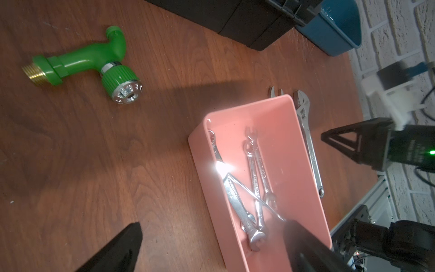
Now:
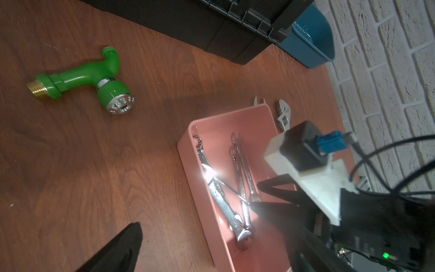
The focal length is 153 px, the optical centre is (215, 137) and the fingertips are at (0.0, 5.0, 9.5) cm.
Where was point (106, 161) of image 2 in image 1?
[112, 155]
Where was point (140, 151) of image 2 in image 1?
[149, 144]
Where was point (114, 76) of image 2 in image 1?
[120, 60]
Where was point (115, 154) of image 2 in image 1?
[122, 147]
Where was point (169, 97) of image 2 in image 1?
[179, 85]
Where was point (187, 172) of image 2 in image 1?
[199, 168]
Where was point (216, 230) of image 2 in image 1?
[231, 231]
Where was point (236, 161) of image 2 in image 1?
[250, 157]
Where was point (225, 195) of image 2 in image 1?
[238, 194]
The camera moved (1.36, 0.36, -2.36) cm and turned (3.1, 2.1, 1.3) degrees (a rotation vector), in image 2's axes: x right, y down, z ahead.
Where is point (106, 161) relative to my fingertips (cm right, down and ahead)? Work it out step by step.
Match in image 1: (112, 155)
Lens distortion: small
Corrected for the turn = (112, 155) rotated by (-3.1, -2.1, -1.3) degrees = (103, 167)
Disparity in y = 167 - 161 = 6 px, too small to triangulate
Estimated depth ≈ 20.6 cm
Right of the camera ≈ -14.6 cm
Down from the camera ≈ 3.0 cm
Offset = (right, down, depth) - fingertips = (-14.6, 3.0, 20.6) - (0.0, 5.0, 9.5) = (-14.6, -2.0, 11.1) cm
Would closing now pinch that exact spot? no
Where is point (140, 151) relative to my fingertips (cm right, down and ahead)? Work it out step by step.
Match in image 1: (149, 144)
Lens distortion: small
Corrected for the turn = (149, 144) rotated by (-3.1, -2.1, -1.3) degrees = (142, 154)
Disparity in y = 154 - 151 = 3 px, too small to triangulate
Estimated depth ≈ 22.9 cm
Right of the camera ≈ -11.2 cm
Down from the camera ≈ 1.9 cm
Offset = (right, down, depth) - fingertips = (-11.2, 1.9, 22.9) - (0.0, 5.0, 9.5) = (-11.2, -3.1, 13.4) cm
Would closing now pinch that exact spot? no
